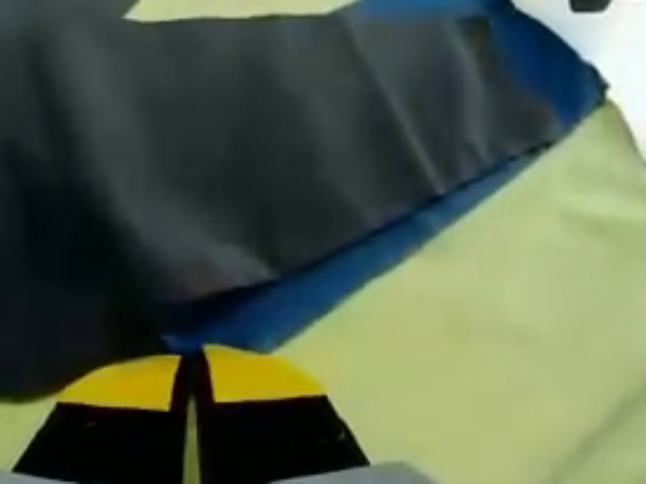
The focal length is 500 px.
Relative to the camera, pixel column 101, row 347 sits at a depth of 116 mm.
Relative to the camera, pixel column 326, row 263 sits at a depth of 154 mm.
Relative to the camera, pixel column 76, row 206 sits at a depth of 129 mm.
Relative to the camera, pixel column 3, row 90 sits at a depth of 138 mm.
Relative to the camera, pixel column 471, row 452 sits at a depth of 142 mm.
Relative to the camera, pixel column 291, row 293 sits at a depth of 145 mm.
